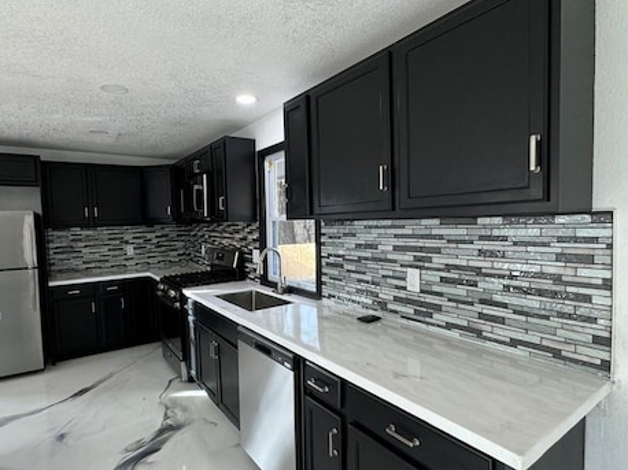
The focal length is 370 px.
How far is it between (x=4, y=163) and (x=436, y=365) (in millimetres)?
4094

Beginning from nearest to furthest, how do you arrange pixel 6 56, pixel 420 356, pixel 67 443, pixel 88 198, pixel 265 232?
pixel 420 356
pixel 6 56
pixel 67 443
pixel 265 232
pixel 88 198

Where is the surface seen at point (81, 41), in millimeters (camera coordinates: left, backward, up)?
(1112, -1739, 920)

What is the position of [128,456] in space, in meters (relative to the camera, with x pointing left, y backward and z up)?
(1.14, -2.19, -1.36)

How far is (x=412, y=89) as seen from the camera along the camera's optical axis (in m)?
1.53

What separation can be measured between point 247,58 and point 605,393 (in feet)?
6.83

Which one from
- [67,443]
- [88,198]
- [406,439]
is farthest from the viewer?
[88,198]

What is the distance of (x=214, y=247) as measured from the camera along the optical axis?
3.99 meters

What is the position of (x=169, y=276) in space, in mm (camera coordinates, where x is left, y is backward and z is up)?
(1514, -3798, -431)

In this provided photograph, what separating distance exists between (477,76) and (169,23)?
1288 mm

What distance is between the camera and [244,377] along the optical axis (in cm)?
217

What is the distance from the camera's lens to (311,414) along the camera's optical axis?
1.66m

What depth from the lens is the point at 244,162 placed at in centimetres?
327

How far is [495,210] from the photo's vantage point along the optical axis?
129 centimetres

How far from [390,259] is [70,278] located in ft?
11.5

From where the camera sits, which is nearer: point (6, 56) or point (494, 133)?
point (494, 133)

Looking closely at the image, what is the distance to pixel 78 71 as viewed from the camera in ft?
6.79

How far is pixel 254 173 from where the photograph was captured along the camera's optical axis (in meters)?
3.30

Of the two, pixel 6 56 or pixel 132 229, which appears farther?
pixel 132 229

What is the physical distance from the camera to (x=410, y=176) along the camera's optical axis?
156 centimetres

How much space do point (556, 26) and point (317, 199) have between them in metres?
1.22

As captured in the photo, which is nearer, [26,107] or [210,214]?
[26,107]

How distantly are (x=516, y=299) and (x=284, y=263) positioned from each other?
6.02ft
